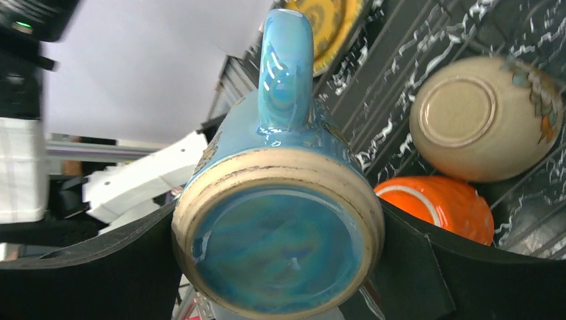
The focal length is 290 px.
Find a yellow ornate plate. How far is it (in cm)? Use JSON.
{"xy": [323, 25], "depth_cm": 44.0}
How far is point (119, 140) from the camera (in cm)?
72.3
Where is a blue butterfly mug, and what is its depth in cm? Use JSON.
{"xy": [277, 217], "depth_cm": 9.8}
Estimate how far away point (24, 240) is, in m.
0.375
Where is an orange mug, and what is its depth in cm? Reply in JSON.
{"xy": [439, 199], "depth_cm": 21.9}
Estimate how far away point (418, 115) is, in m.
0.254
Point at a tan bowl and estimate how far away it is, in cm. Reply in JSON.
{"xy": [488, 113], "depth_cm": 21.3}
